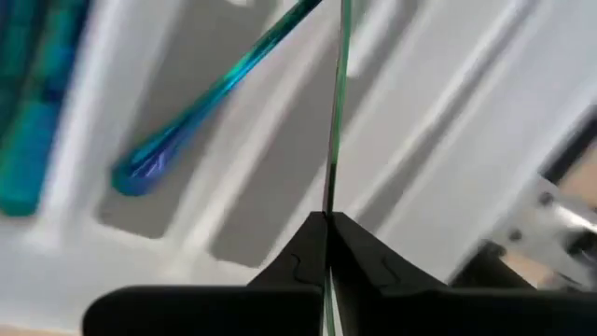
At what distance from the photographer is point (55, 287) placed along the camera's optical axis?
0.524ft

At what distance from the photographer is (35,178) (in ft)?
0.432

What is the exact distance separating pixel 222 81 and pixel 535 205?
0.223 metres

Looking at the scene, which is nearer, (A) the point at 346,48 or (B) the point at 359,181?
(A) the point at 346,48

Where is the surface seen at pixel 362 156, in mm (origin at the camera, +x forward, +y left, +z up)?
(172, -36, 8)

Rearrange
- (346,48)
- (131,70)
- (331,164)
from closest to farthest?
(131,70), (346,48), (331,164)

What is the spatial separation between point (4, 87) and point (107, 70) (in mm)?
37

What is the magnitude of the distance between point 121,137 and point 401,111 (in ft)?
0.465

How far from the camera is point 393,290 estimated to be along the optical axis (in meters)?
0.056

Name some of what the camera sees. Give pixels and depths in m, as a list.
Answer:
- teal handle (201, 107): 0.140 m

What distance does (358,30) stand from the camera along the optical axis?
145 millimetres

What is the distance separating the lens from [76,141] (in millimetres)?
130

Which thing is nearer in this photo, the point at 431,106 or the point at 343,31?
the point at 343,31

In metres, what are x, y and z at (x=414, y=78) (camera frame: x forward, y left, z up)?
(0.160, -0.061, 0.049)

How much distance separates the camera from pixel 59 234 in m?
0.145

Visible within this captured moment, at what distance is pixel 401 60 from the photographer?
155mm

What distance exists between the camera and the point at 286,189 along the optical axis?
171mm

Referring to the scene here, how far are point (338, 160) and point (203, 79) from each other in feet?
0.269
